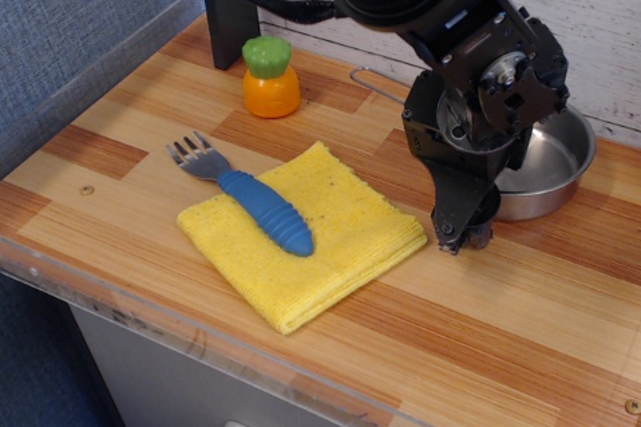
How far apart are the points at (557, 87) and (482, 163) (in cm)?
6.3
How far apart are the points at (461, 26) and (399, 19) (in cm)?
4.1
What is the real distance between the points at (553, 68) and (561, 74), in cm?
0.7
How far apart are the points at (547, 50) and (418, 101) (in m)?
0.068
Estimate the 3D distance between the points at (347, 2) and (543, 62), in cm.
12.4
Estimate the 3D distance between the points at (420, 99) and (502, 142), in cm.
4.5
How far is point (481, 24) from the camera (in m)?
0.279
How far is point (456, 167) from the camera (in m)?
0.413
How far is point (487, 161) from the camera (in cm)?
39.0
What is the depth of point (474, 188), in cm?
41.4
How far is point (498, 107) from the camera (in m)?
0.331
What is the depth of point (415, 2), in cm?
23.6
